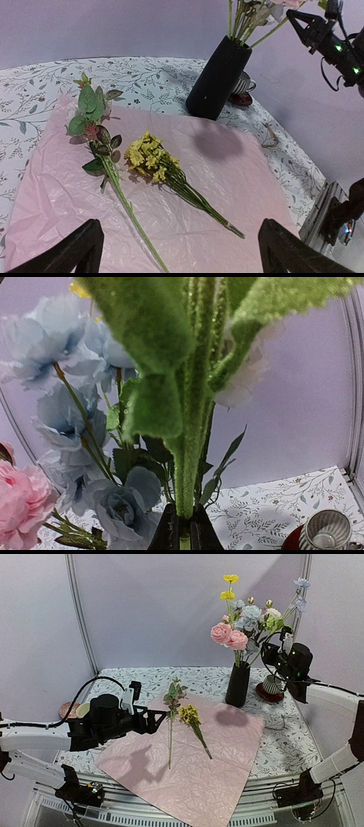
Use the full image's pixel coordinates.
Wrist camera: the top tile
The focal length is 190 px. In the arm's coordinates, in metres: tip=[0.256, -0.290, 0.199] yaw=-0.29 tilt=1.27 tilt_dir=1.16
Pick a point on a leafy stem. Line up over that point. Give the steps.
Leafy stem: pixel (99, 136)
Spot straight below the gripper: (129, 265)
Gap right in the image ≈ -0.084 m
Gap up in the image ≈ 0.177 m
Image right, in the arm's axes = (cos(yaw), sin(yaw)) = (cos(-0.29), sin(-0.29)) = (0.958, -0.286)
Image up, in the arm's axes = (-sin(yaw), cos(yaw)) = (0.286, 0.958)
Move = gap right * image right + gap up * image up = -0.084 * (0.958, -0.286) + 0.177 * (0.286, 0.958) = (-0.030, 0.194) m
New position = tip + move = (0.256, -0.290) + (-0.030, 0.194) = (0.226, -0.096) m
Length of the move = sqrt((-0.030)^2 + 0.194^2) = 0.196 m
Lined up to begin with (within 0.02 m)? 0.196 >= 0.02, so no
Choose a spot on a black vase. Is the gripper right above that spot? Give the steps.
Black vase: pixel (218, 80)
Spot straight below the gripper: (129, 265)
Gap right in the image ≈ 0.114 m
Gap up in the image ≈ 0.355 m
Image right, in the arm's axes = (cos(yaw), sin(yaw)) = (cos(-0.29), sin(-0.29)) = (0.958, -0.286)
Image up, in the arm's axes = (-sin(yaw), cos(yaw)) = (0.286, 0.958)
Move = gap right * image right + gap up * image up = 0.114 * (0.958, -0.286) + 0.355 * (0.286, 0.958) = (0.211, 0.307) m
New position = tip + move = (0.256, -0.290) + (0.211, 0.307) = (0.467, 0.017) m
Length of the move = sqrt(0.211^2 + 0.307^2) = 0.373 m
Lined up (within 0.02 m)? 0.373 >= 0.02, so no
